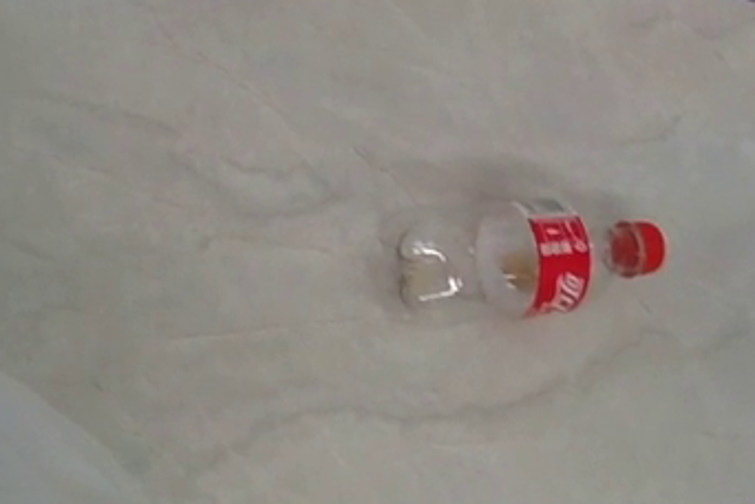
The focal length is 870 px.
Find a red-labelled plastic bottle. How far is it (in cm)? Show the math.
Position in the image: (519, 257)
Opposite edges: (401, 266), (665, 250)
Size in pixels = sqrt((665 - 401)^2 + (266 - 250)^2) = 264 px
Real size ≈ 14.4 cm
Distance = focal length * real size / size in pixels = 870 * 14.4 / 264 = 47.5 cm
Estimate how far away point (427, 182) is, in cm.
49.3
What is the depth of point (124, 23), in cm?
47.6
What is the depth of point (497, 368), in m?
0.47
